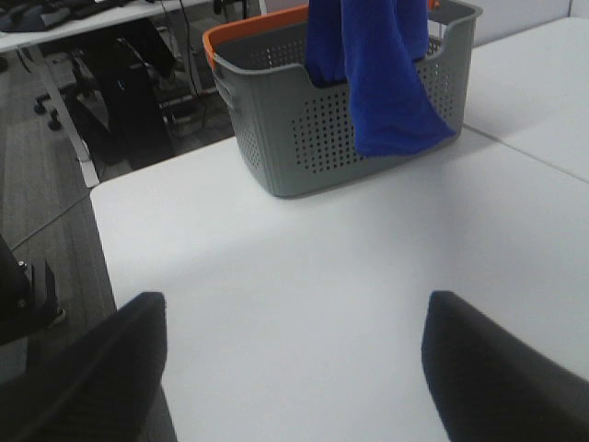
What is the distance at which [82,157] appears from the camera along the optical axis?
230.7 centimetres

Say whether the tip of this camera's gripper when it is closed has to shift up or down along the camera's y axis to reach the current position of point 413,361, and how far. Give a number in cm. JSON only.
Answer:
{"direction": "down", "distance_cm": 11.3}

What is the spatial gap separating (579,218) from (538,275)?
115 millimetres

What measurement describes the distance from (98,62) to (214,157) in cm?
160.3

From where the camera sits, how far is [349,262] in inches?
21.29

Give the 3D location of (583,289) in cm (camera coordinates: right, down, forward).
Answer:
(28.7, 8.4, 46.3)

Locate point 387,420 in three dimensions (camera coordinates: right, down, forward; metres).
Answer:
(0.077, 0.179, 0.385)

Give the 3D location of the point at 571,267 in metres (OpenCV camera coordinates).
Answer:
(0.289, 0.065, 0.487)

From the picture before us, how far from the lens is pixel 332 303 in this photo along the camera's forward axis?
1.623 feet

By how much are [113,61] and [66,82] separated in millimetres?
535

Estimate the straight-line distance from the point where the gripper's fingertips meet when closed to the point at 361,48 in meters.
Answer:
0.341

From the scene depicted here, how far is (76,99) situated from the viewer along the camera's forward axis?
2.319 metres

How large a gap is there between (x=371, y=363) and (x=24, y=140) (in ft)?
9.242

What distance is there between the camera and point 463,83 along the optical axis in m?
0.654

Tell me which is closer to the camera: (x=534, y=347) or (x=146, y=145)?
(x=534, y=347)

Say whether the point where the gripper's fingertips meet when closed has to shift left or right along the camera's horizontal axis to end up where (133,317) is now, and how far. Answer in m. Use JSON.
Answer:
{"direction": "left", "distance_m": 0.035}

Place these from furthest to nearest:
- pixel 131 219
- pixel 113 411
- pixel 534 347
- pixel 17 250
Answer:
pixel 17 250 → pixel 131 219 → pixel 534 347 → pixel 113 411

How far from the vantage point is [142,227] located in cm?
66.0

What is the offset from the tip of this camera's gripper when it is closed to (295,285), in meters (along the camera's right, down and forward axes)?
(0.001, 0.061, 0.403)

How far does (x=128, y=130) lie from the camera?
216.4cm

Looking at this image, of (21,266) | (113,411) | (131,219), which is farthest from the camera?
(131,219)

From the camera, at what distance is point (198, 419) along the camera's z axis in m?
0.409

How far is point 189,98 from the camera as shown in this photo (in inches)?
105.31

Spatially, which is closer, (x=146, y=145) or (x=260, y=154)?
(x=260, y=154)

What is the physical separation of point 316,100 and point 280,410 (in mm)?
353

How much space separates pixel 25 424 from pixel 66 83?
2747 millimetres

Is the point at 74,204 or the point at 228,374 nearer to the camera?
the point at 228,374
